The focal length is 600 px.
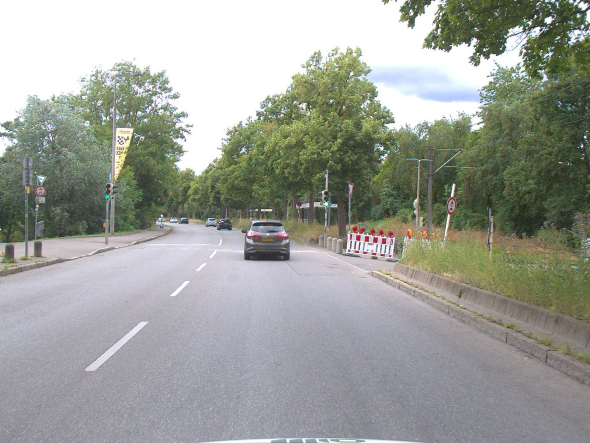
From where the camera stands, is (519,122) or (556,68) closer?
(556,68)

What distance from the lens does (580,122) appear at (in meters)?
38.8

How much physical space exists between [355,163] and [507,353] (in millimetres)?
28313

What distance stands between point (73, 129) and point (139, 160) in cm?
1405

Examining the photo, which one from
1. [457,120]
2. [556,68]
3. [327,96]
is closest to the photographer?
[556,68]

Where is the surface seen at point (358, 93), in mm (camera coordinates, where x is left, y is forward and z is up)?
(-4024, 37959, 7759)

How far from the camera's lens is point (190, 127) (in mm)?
63625

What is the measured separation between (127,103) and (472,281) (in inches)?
2429

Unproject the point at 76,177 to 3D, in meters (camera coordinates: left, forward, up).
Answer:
(16.42, 44.42, 3.19)

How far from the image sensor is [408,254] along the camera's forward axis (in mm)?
16019

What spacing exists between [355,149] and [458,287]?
24506 millimetres

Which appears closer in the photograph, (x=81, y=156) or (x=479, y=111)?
(x=81, y=156)

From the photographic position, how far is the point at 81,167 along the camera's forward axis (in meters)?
45.2

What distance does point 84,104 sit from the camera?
6439 centimetres

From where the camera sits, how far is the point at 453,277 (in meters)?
12.2

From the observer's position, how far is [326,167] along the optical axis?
3429cm

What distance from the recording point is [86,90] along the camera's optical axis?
6365cm

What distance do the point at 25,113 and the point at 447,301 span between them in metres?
42.2

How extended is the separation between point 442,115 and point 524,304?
61331 mm

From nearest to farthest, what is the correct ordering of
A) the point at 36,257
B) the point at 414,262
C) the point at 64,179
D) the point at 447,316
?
1. the point at 447,316
2. the point at 414,262
3. the point at 36,257
4. the point at 64,179

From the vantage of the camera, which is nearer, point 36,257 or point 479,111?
point 36,257

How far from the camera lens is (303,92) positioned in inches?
1572

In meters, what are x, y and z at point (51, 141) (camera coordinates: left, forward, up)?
(19.28, 46.84, 6.04)
